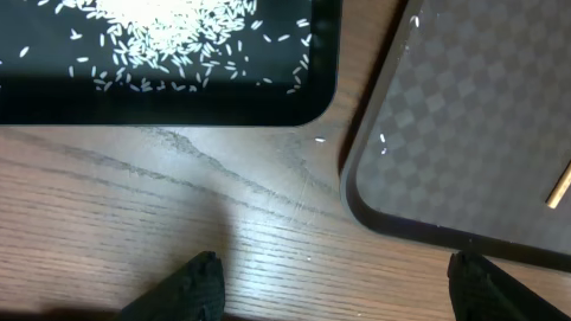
Advance the TCP 20 centimeters along its approach direction: would it remain short of the black tray at (0, 24)? no
Shift the hand to face the black tray at (0, 24): how much over and up or down? The move is 17.9 centimeters to the left and 3.6 centimeters up.
